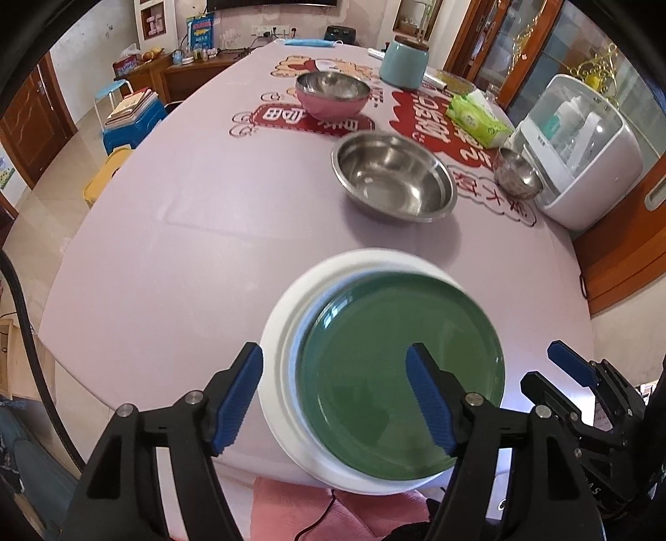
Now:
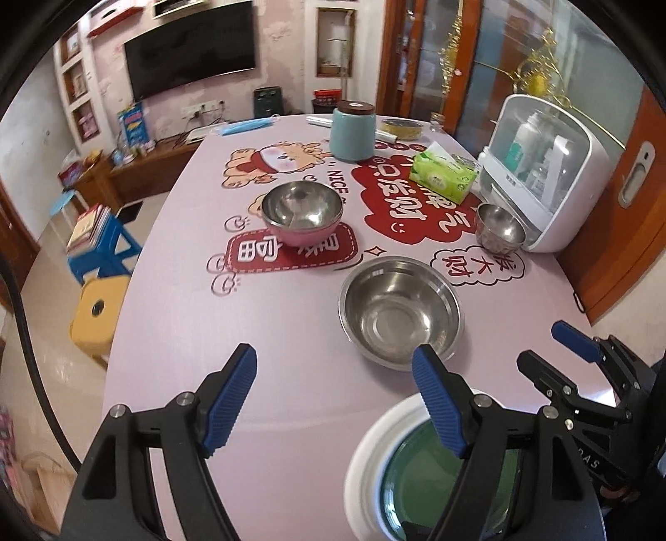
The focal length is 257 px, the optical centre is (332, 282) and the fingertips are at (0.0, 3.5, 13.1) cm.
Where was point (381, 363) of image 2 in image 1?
[358, 201]
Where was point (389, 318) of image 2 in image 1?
[382, 188]
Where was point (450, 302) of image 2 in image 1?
[444, 181]
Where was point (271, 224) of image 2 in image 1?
[300, 90]
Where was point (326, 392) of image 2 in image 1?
[295, 220]
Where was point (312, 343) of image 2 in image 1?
[301, 181]
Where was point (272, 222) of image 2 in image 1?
[300, 88]
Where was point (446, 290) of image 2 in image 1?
[441, 171]
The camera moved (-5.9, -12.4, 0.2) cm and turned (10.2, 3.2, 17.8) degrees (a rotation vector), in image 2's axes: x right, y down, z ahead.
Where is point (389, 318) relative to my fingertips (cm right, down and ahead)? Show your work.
Match in image 1: (382, 188)
Lens distortion: too large to triangulate
Estimated depth ≈ 32.8 cm
Right of the camera ≈ 7.5 cm
Down from the camera ≈ 4.8 cm
From the fingertips = (right, down, depth) - fingertips = (7.5, 4.8, 32.8) - (0.0, 3.5, 13.1) = (7.5, 1.3, 19.7) cm
Between the fingers? no
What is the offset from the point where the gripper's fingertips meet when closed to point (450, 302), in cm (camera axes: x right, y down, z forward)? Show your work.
Match in image 1: (444, 181)
Lens distortion: too large to triangulate
Estimated depth ≈ 29.7 cm
Right of the camera ≈ 14.9 cm
Down from the camera ≈ 2.5 cm
From the fingertips = (right, down, depth) - fingertips = (14.9, 2.5, 29.7) - (0.0, 3.5, 13.1) = (14.9, -1.0, 16.6) cm
Between the fingers? no
